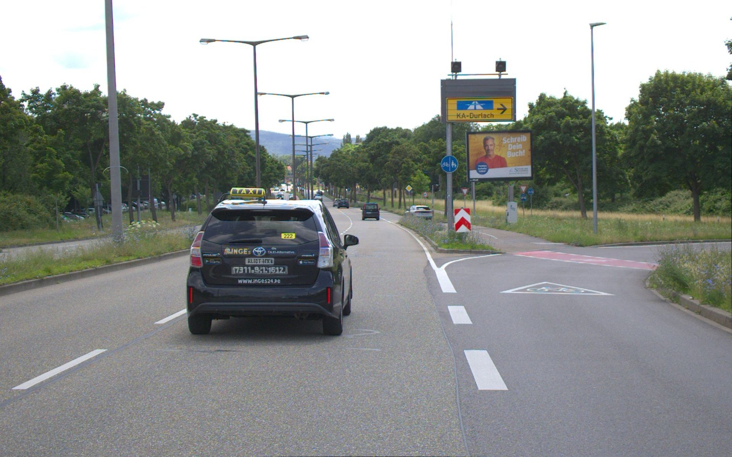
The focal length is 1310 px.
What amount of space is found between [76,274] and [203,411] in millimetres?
16295

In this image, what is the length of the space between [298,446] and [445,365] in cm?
417

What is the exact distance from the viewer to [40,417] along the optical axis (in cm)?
895

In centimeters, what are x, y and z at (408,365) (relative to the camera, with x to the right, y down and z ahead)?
(41, 130, 1209)

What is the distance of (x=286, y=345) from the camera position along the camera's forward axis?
1372 cm

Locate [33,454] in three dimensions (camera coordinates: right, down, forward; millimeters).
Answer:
(-1947, 1354, 7706)

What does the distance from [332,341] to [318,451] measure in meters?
6.17

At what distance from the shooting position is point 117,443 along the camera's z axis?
8088mm

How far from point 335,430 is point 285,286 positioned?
5097 millimetres

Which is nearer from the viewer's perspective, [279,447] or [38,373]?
[279,447]

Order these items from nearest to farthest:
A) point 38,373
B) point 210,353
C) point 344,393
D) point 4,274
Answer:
point 344,393
point 38,373
point 210,353
point 4,274

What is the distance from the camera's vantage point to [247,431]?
849 cm

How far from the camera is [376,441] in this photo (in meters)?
8.19

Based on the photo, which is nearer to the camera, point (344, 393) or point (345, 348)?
point (344, 393)

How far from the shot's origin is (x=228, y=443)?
26.7ft

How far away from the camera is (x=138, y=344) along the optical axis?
44.5 feet

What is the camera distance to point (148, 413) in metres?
9.20

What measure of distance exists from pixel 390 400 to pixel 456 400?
522 mm

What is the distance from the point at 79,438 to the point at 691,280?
14.7m

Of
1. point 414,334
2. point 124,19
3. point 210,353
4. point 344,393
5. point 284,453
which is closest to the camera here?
point 284,453

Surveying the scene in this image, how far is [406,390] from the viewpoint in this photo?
10510 millimetres

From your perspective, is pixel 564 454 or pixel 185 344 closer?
pixel 564 454

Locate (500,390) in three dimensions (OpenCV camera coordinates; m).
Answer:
(1.10, 1.34, 10.54)
